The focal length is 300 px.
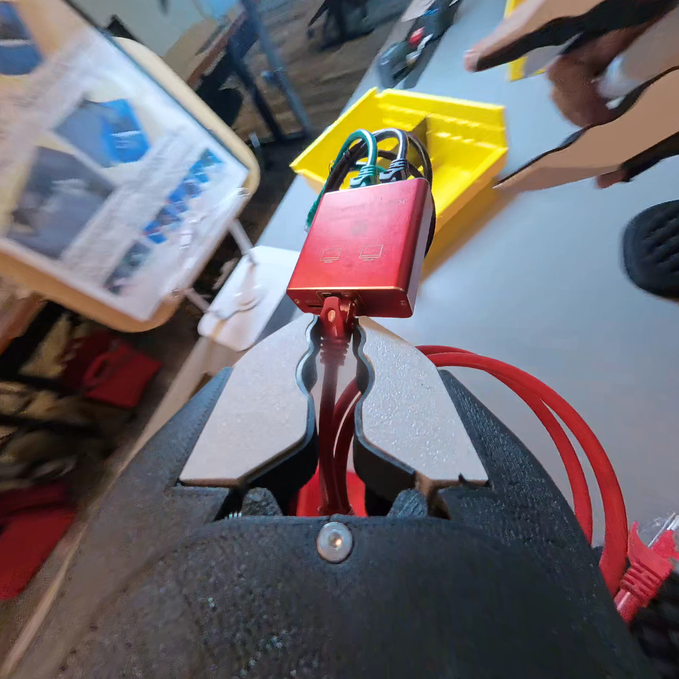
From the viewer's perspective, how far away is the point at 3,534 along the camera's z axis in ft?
4.20

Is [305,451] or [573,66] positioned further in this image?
[573,66]

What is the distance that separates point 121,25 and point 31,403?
102.51 inches

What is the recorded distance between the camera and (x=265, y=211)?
203.5 centimetres

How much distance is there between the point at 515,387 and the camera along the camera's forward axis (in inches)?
5.74

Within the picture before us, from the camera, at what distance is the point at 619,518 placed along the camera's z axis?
12.1cm

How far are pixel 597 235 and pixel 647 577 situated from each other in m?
0.39

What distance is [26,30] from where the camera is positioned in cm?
32.8

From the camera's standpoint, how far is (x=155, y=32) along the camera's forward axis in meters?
3.67

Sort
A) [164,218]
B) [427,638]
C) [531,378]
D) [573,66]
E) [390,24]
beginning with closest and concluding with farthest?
[427,638] < [531,378] < [573,66] < [164,218] < [390,24]

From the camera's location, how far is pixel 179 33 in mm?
3863

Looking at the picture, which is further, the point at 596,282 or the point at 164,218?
the point at 164,218

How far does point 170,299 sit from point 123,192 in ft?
0.48

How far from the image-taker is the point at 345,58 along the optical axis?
2.55 m

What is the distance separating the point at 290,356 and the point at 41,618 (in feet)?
2.42

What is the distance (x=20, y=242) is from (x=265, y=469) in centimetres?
46.0

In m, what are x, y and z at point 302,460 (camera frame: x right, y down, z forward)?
(-0.009, 0.029, 0.071)

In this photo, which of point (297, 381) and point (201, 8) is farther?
point (201, 8)

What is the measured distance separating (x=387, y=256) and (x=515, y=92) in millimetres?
676

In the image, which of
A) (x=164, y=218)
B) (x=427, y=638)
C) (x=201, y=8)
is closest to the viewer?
(x=427, y=638)

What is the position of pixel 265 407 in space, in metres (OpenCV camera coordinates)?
(-0.021, 0.019, 0.080)

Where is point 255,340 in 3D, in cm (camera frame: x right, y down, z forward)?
(-15.6, 0.2, 53.8)

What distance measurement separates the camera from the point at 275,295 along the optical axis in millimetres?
569
